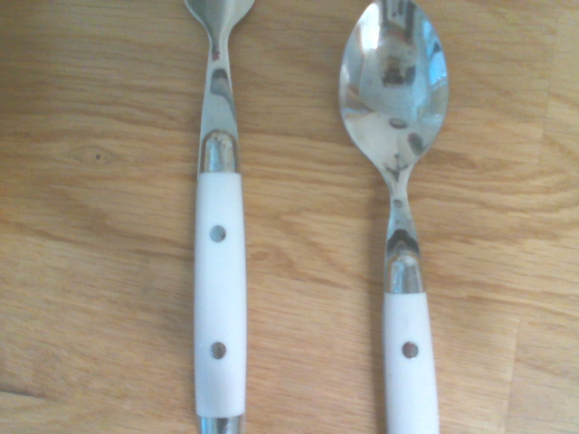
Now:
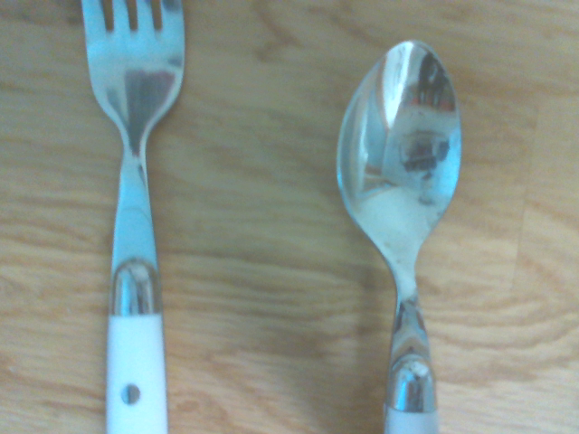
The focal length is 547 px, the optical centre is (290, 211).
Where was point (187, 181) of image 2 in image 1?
[260, 72]
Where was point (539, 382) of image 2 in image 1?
[563, 241]
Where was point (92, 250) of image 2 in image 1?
[180, 128]
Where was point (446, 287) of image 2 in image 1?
[480, 161]
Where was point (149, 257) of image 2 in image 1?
[231, 129]
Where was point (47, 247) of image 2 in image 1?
[142, 125]
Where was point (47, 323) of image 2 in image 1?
[141, 188]
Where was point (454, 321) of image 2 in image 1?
[488, 189]
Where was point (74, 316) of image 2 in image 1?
[164, 183]
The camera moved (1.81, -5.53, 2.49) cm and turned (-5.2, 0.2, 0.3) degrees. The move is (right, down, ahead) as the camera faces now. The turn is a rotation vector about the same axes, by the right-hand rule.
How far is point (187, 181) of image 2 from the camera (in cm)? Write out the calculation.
In image 1: (260, 72)
Lens distortion: small
Corrected for the turn = (260, 72) rotated by (5.2, -0.2, -0.3) degrees = (256, 18)
Disparity in y = 18 - 181 = -163 px
Pixels from centre = 18 - 211 = -193 px
Depth = (focal length * move down - pixels from centre * move ahead) / disparity = (547 * (-5.53) - (-193) * 2.49) / (-163) = (-3024.91 - (-480.57)) / (-163) = -2544.34 / (-163) = 15.6 cm
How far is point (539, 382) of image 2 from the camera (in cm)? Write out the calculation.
In image 1: (563, 241)
Lens distortion: small
Corrected for the turn = (563, 241) rotated by (5.2, -0.2, -0.3) degrees = (560, 190)
Disparity in y = 190 - 382 = -192 px
Pixels from centre = 190 - 211 = -21 px
Depth = (focal length * move down - pixels from centre * move ahead) / disparity = (547 * (-5.53) - (-21) * 2.49) / (-192) = (-3024.91 - (-52.29)) / (-192) = -2972.62 / (-192) = 15.5 cm
